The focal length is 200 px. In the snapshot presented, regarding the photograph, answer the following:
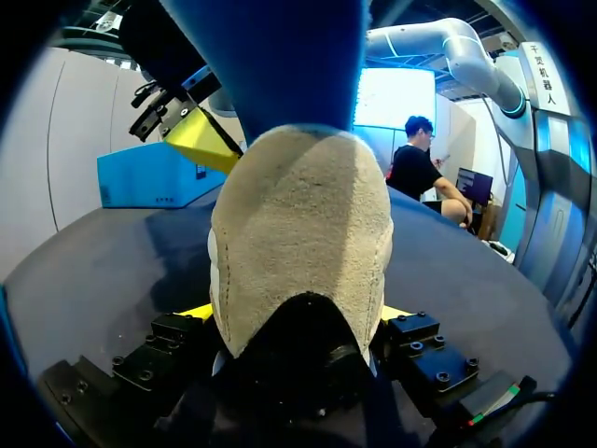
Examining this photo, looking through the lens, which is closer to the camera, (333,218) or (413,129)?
(333,218)

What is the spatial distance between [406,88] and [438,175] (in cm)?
103.1

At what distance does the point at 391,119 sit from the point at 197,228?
1884 millimetres

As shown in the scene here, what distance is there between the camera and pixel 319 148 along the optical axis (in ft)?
0.209

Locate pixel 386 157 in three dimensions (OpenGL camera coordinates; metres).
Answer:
(0.995, 0.792, -1.931)

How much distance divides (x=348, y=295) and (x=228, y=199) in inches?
2.21

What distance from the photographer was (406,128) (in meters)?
1.175

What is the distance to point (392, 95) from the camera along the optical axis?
138.4cm

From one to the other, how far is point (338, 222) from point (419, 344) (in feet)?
0.213

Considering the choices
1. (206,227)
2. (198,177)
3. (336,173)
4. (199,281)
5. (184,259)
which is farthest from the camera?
(198,177)

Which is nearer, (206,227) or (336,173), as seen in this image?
(336,173)

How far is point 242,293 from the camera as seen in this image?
6.7 cm

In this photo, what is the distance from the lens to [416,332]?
2.65 inches

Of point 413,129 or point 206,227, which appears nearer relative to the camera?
point 206,227

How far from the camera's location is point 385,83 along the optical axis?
1.362 metres

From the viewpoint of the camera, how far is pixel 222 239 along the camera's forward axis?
69 mm

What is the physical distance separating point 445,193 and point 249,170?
125.2 cm

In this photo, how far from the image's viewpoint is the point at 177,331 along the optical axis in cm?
6.6

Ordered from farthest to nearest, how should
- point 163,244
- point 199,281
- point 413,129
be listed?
point 413,129 → point 163,244 → point 199,281

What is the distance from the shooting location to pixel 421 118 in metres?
1.090

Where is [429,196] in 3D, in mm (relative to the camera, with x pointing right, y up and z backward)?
(898, 218, -1107)

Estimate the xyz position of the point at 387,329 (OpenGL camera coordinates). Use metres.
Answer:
(0.044, -0.048, -0.079)

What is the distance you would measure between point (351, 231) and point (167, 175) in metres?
0.390
